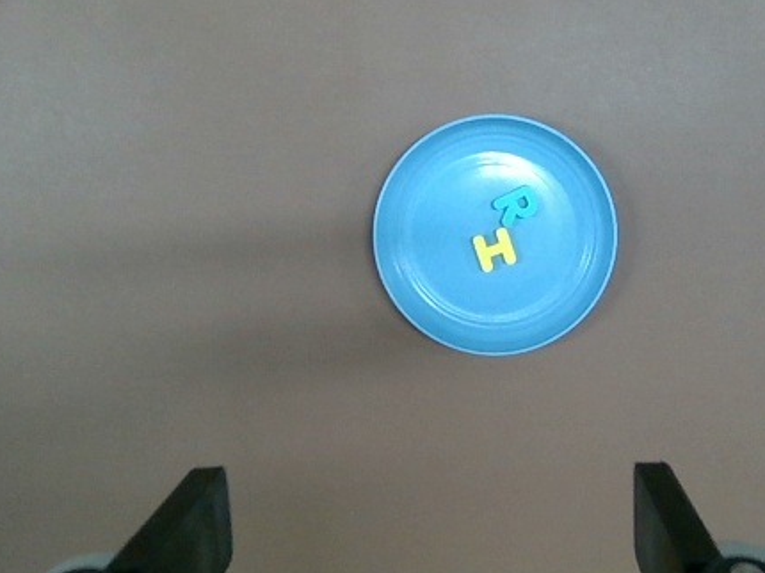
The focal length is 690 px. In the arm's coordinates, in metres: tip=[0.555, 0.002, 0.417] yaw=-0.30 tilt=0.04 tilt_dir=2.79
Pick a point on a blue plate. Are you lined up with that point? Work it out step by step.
Blue plate: pixel (497, 219)
Going straight down, the gripper lands at: (481, 239)
Offset right in the picture ≈ 0.013 m
Offset up in the picture ≈ 0.016 m
Picture right, in the arm's axes = (cos(yaw), sin(yaw)) = (cos(-0.30), sin(-0.30)) = (0.955, -0.296)
Picture up, in the arm's axes = (-sin(yaw), cos(yaw)) = (0.296, 0.955)
Move = offset right · picture right + offset up · picture up = 0.013 · (0.955, -0.296) + 0.016 · (0.296, 0.955) = (0.017, 0.011) m
New position = tip + move = (0.555, 0.002) + (0.017, 0.011) = (0.572, 0.013) m
Distance to move = √(0.017² + 0.011²) = 0.02025 m
Lined up (within 0.02 m)? 0.02025 ≥ 0.02, so no
